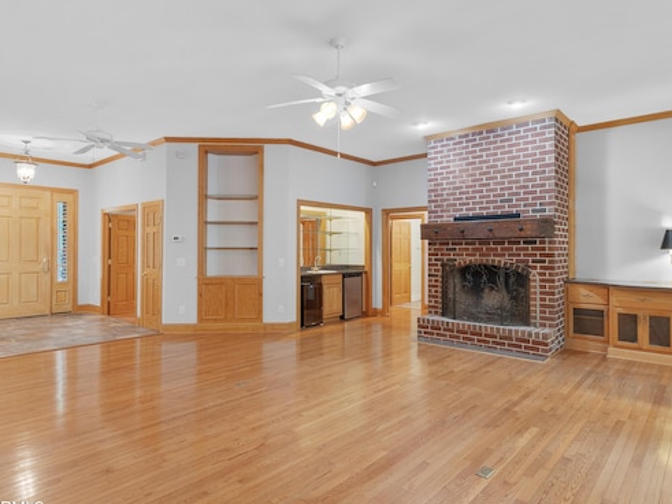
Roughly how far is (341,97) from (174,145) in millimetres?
3971

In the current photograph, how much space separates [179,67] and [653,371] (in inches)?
212

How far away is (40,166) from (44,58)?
199 inches

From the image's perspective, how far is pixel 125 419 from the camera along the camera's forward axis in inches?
128

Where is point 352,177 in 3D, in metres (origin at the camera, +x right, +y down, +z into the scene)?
(0.30, -1.30, 7.48)

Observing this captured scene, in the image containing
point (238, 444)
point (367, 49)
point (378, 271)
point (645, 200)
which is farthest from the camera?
point (378, 271)

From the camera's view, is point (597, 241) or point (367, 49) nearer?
point (367, 49)

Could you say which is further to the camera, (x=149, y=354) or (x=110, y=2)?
(x=149, y=354)

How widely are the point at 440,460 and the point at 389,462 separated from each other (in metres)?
0.30

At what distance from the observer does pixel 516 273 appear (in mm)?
5237

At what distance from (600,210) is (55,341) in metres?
7.15

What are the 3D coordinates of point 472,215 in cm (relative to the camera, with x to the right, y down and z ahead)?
(178, -47, 549)

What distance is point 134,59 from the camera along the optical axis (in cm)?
375

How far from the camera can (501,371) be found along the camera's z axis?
4.28m

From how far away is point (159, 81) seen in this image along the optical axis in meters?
4.24

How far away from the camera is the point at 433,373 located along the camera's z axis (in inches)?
168

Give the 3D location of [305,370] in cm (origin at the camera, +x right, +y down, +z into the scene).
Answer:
(-30, 120, 444)

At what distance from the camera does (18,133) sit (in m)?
6.27

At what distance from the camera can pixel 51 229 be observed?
26.9 feet

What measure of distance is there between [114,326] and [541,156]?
6541 millimetres

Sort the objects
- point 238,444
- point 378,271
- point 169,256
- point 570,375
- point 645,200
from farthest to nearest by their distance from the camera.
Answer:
point 378,271
point 169,256
point 645,200
point 570,375
point 238,444

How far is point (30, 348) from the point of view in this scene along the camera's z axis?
5.48 m

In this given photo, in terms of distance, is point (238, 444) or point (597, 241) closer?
point (238, 444)
